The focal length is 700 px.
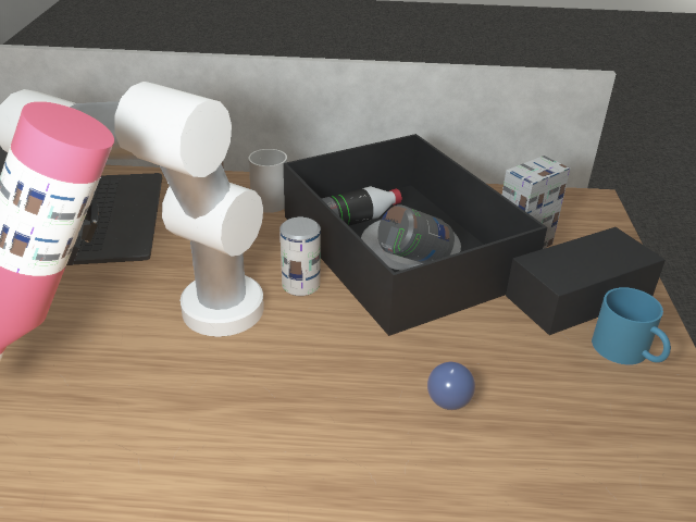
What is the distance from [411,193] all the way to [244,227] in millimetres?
545

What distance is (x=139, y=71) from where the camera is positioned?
165.5cm

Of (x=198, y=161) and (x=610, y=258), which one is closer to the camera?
(x=198, y=161)

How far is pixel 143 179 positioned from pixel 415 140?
57.9 centimetres

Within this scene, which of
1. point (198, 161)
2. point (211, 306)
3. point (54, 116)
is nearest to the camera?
point (54, 116)

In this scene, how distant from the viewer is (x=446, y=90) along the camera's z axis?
163.9cm

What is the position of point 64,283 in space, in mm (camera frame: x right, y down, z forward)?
(-487, 38, 1209)

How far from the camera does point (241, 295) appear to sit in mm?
1119

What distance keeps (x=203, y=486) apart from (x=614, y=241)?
0.785 m

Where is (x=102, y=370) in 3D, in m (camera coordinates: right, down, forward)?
(-0.363, 0.162, 1.040)

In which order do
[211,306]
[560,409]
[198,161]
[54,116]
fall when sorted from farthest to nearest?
1. [211,306]
2. [560,409]
3. [198,161]
4. [54,116]

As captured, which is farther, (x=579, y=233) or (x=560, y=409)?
(x=579, y=233)

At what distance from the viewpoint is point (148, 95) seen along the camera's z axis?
885 millimetres

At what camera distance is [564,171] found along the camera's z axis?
48.94 inches

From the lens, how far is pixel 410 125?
1694 mm

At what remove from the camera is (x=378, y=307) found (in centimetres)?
112.2

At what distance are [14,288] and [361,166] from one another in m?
0.818

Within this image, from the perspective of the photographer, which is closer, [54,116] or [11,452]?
[54,116]

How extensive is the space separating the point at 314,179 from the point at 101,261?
427 millimetres

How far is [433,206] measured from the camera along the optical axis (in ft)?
4.741

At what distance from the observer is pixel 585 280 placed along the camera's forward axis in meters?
1.117

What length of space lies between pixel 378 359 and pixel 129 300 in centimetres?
43.2

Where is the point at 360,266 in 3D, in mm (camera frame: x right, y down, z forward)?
(20, 10, 1144)
